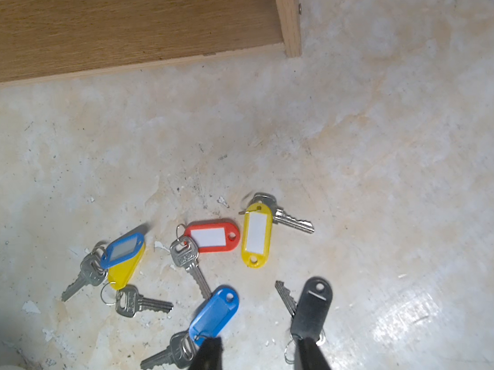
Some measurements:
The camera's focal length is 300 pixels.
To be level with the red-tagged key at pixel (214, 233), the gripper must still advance 14.3 cm.
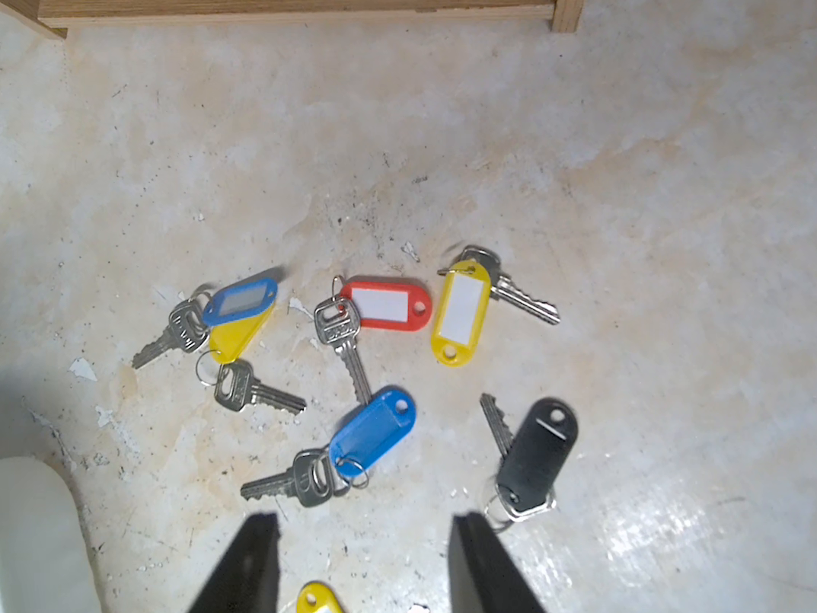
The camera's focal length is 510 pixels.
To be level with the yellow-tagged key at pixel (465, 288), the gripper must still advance 15.2 cm.
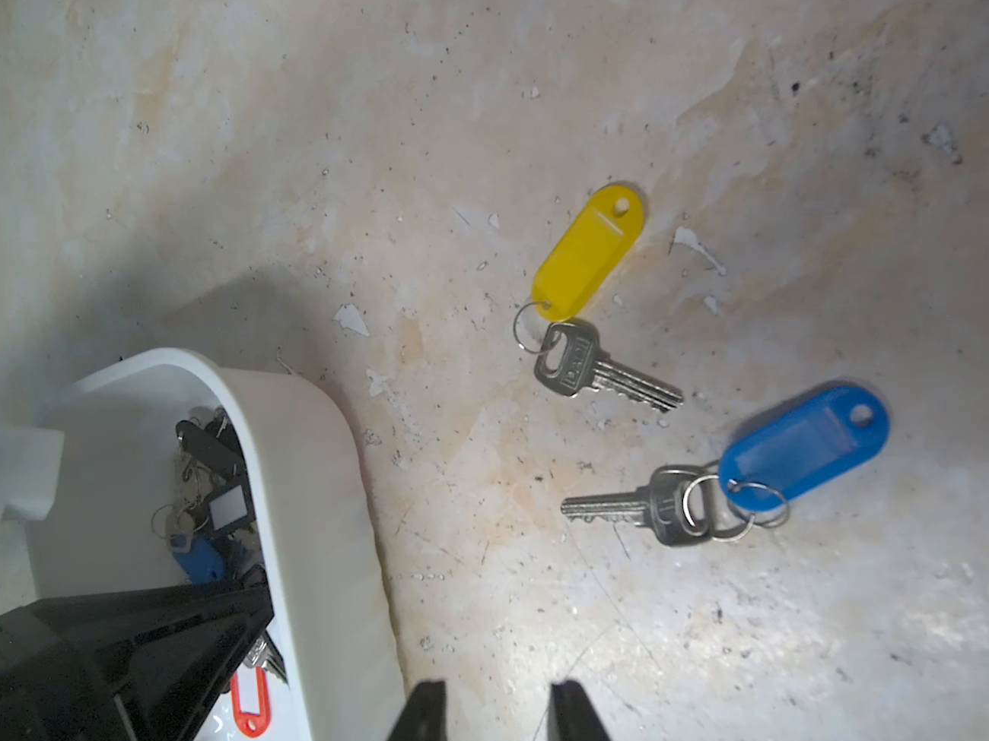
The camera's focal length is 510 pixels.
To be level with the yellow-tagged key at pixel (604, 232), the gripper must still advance 11.9 cm.
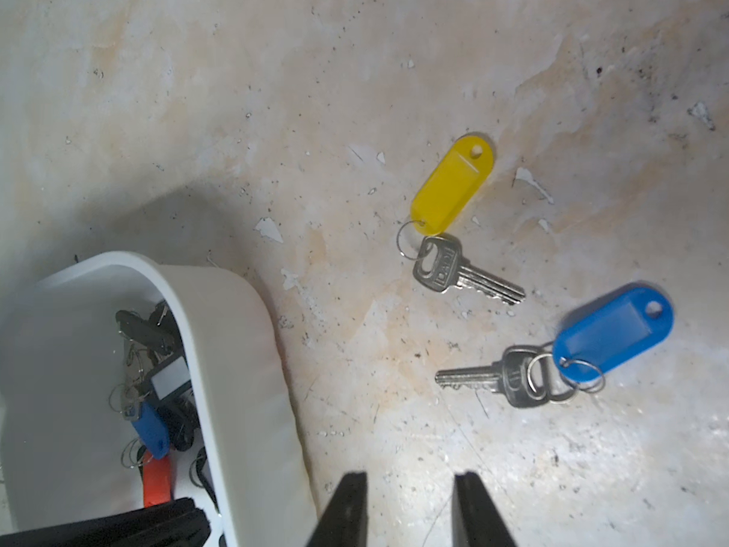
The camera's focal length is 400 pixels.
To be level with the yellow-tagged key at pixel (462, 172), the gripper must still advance 12.0 cm.
